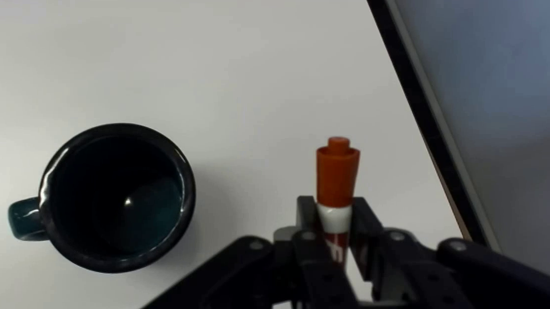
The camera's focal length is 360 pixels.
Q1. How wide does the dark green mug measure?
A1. approximately 10 centimeters

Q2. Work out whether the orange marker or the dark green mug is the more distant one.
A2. the dark green mug

